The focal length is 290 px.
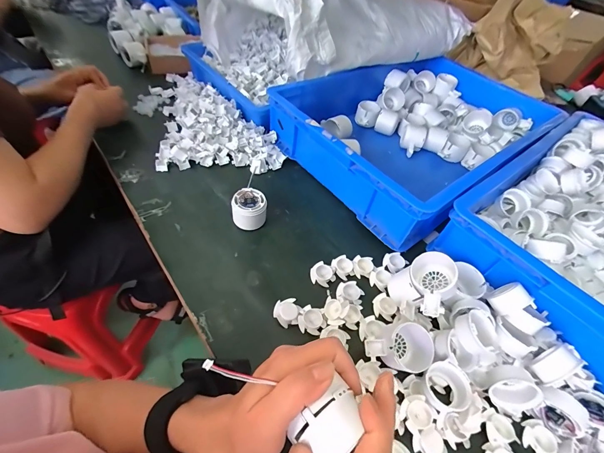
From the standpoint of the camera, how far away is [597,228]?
1.674 ft

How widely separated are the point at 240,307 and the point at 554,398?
41.1cm

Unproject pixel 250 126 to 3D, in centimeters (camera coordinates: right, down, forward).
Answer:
(-11.6, -22.7, 66.3)

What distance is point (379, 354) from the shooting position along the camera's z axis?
1.229 feet

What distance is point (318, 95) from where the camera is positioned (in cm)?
68.2

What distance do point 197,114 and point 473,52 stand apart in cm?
85.7

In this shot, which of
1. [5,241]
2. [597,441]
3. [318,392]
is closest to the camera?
[318,392]

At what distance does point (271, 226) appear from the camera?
52.7cm

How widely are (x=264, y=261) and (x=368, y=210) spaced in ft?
0.69

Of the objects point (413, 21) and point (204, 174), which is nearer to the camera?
point (204, 174)

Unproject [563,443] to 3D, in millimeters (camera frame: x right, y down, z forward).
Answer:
(312, 259, 348)

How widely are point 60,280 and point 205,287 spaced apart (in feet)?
1.23

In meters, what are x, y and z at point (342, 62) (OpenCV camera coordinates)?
(0.093, -0.378, 0.673)

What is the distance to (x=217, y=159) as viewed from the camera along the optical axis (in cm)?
60.8

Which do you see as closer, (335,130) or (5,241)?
(5,241)

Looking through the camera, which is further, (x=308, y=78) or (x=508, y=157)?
(x=308, y=78)

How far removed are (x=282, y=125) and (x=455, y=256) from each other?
16.68 inches

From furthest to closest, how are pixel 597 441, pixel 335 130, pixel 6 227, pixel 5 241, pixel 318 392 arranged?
pixel 335 130 → pixel 5 241 → pixel 6 227 → pixel 597 441 → pixel 318 392

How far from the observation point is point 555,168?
0.59 m

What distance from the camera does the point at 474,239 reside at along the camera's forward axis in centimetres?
44.2

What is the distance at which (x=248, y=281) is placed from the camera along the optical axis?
1.464 ft

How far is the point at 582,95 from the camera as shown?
3.244 ft

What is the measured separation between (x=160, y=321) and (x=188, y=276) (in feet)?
2.15
